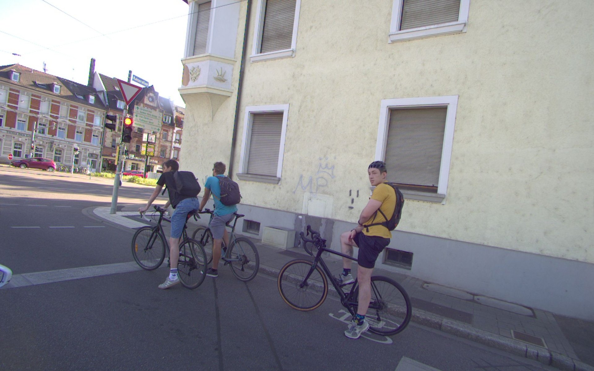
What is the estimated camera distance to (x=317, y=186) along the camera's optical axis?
24.7 ft

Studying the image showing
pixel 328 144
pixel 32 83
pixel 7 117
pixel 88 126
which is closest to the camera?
pixel 328 144

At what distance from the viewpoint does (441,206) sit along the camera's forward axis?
611cm

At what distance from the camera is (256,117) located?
891 centimetres

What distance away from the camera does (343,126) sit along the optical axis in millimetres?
7282

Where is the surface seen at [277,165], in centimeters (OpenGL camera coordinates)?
(-55, 74, -829)

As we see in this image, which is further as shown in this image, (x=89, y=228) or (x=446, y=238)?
(x=89, y=228)

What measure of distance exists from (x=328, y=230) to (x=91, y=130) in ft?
195

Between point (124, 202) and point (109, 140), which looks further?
point (109, 140)

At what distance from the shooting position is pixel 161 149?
212 ft

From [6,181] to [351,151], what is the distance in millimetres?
18936

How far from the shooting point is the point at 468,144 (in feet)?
19.4

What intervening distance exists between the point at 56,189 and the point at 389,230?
58.7ft

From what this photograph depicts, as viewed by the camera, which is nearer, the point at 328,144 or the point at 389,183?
the point at 389,183

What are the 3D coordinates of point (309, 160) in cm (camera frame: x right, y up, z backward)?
(29, 81, -771)

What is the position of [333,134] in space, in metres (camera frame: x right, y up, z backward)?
(0.84, 1.39, -7.41)

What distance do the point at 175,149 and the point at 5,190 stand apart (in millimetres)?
57503

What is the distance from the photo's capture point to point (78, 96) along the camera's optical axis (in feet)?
171

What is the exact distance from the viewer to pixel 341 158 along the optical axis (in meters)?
7.27

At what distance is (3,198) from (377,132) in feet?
41.2

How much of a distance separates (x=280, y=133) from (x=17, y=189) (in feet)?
41.4

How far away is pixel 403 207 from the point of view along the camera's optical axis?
350 cm

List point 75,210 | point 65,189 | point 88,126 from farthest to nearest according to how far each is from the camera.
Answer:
point 88,126
point 65,189
point 75,210
